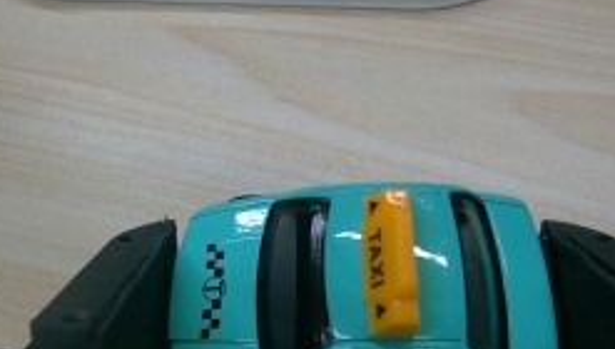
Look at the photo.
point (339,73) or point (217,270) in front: point (217,270)
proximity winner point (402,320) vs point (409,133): point (402,320)
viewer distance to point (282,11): 14.7cm
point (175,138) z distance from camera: 12.8cm
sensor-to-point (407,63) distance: 13.6cm
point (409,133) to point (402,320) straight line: 6.6cm
